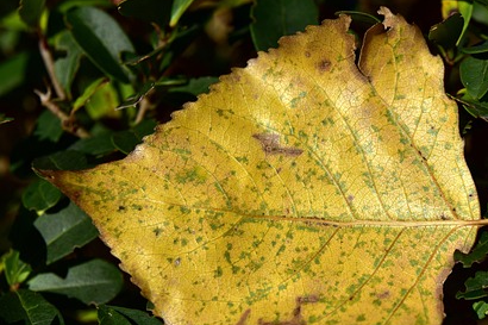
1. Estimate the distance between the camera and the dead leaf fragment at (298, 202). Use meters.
0.188 m
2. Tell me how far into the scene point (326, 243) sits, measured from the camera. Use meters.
0.187 m
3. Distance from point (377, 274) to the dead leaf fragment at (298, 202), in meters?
0.019 m
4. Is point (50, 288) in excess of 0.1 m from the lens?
yes
